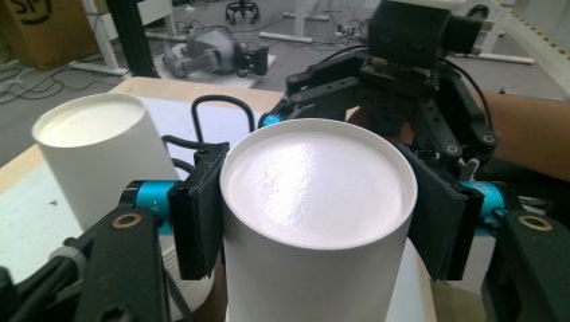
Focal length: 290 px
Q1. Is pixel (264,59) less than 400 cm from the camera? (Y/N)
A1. Y.

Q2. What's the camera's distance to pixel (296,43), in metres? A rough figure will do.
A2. 2.56 m.

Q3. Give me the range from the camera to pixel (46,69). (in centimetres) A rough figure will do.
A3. 207 cm.

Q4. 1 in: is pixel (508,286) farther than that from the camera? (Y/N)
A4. Y.

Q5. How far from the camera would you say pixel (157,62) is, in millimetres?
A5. 2108 mm.

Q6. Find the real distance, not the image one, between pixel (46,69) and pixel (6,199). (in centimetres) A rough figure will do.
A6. 229 cm.

